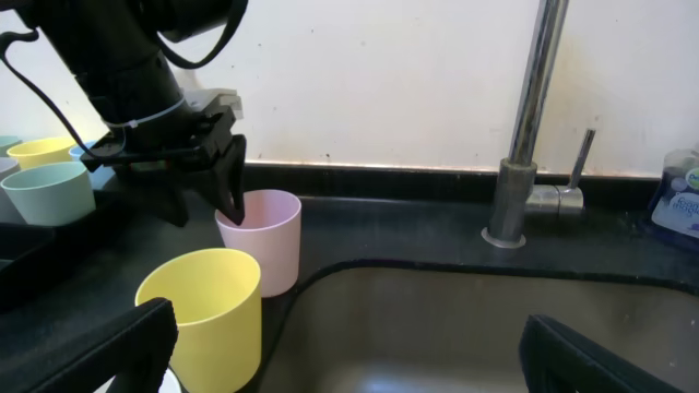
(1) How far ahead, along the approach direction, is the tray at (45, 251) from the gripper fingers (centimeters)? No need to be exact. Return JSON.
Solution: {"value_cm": 21}
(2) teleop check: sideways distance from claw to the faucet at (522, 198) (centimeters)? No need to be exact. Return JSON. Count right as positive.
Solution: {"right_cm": 18}
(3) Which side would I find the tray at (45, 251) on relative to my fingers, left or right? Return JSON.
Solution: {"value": "left"}
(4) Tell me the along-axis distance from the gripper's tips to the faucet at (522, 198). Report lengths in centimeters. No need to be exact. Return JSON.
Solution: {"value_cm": 26}
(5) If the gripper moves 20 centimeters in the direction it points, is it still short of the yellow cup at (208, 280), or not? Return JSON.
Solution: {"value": false}
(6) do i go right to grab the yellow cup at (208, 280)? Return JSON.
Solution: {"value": false}
